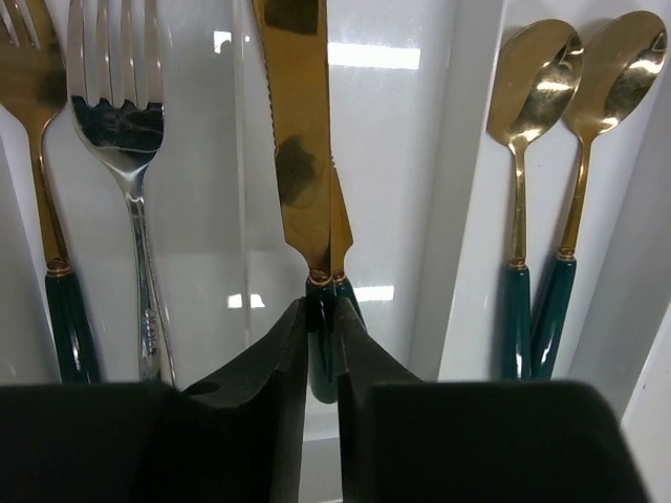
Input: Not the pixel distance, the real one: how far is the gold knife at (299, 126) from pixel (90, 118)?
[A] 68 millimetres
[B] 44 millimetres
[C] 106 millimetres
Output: A
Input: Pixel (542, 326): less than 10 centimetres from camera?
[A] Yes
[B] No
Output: B
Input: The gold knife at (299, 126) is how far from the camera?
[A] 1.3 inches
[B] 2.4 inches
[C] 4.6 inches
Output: C
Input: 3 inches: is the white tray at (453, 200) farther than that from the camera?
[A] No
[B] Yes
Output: B
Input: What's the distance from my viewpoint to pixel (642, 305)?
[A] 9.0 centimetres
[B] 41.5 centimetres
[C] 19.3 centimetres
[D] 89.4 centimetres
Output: C
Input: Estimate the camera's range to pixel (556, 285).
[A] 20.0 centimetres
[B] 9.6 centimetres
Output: A
